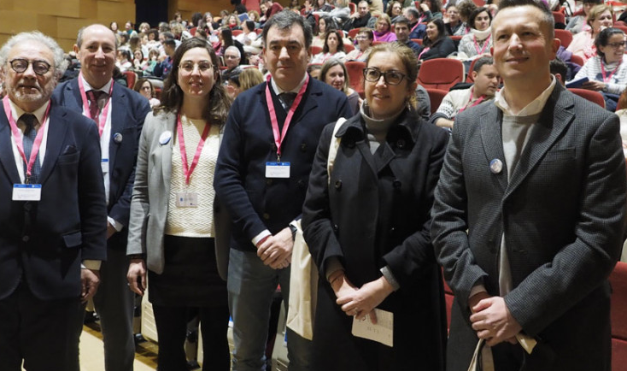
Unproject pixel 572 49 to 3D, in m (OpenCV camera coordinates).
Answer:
(2.38, -1.25, 5.49)

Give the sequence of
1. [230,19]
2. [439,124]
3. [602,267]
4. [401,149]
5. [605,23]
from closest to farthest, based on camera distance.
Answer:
[602,267], [401,149], [439,124], [605,23], [230,19]

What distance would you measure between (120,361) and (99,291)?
0.26 m

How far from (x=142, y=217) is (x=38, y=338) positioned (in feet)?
1.62

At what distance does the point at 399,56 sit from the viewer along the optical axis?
1.56m

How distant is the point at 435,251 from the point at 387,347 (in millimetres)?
293

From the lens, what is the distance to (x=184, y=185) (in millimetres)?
1979

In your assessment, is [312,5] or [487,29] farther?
[312,5]

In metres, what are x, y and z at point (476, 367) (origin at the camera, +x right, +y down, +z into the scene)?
(0.34, 0.38, 1.25)

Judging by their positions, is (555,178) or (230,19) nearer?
(555,178)

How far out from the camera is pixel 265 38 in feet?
6.36

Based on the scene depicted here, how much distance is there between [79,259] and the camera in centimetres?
171

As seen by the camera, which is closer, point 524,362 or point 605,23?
point 524,362

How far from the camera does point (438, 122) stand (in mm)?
3302

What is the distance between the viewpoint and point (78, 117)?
177 centimetres

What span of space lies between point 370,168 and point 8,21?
48.6 ft

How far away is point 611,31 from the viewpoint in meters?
4.26

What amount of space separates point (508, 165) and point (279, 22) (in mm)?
917

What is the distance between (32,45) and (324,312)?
43.8 inches

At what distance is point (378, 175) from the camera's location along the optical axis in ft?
4.98

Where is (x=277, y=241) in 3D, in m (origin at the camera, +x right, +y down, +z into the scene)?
(-0.11, 0.16, 1.75)

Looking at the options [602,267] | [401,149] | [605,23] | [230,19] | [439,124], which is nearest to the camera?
[602,267]

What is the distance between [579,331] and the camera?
1195 millimetres
